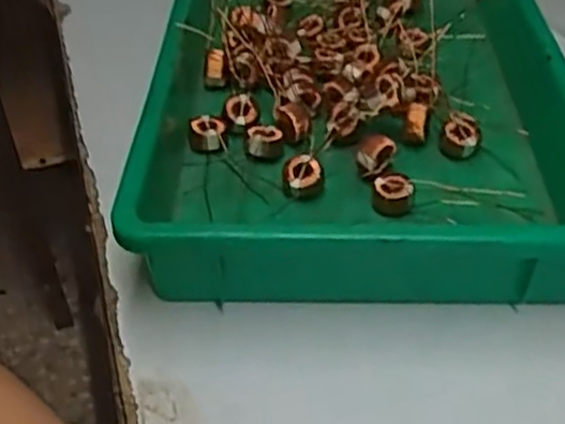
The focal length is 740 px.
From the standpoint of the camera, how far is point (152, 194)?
0.457 meters

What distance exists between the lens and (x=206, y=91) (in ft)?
1.689

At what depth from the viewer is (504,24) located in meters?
0.517

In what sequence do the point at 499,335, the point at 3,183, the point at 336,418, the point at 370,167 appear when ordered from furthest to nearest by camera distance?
1. the point at 3,183
2. the point at 370,167
3. the point at 499,335
4. the point at 336,418

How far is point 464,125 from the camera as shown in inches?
17.98

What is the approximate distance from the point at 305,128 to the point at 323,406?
186 mm

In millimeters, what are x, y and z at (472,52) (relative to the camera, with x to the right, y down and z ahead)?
(129, -109, 500)

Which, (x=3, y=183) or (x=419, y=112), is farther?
(x=3, y=183)

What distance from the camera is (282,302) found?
1.251ft

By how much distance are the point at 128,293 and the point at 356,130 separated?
0.566 feet

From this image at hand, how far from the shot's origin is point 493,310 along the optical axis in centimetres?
37.9

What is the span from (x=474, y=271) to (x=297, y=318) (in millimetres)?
90

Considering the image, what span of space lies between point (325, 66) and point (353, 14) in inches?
2.78

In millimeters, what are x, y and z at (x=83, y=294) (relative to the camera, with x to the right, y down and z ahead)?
(-349, 144, 1316)

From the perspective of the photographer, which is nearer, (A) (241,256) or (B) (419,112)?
(A) (241,256)

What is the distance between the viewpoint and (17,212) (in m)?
1.558

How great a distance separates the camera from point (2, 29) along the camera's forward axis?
1.182m

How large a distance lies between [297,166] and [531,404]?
0.179 metres

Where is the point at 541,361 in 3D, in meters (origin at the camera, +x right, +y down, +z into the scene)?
(0.123, 0.071, 0.355)

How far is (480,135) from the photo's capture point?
0.460 meters

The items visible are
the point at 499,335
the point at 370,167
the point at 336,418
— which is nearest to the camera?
the point at 336,418

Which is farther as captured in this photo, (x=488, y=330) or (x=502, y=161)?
(x=502, y=161)

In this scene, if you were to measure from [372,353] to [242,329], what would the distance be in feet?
0.214
